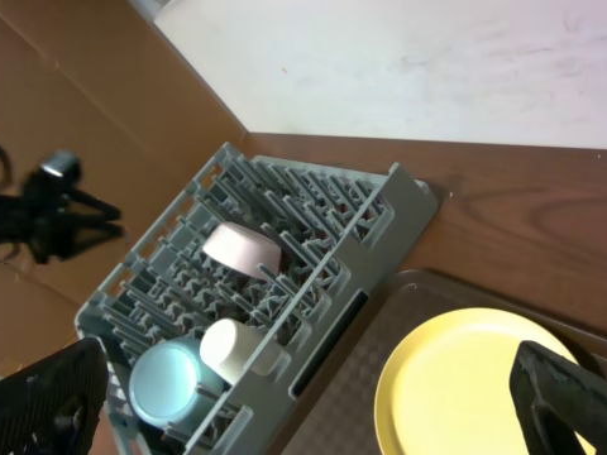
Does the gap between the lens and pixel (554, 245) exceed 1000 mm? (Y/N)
N

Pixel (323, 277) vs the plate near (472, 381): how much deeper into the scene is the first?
Around 97 mm

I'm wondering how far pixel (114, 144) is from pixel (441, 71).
Around 730 mm

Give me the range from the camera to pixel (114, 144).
Around 930 mm

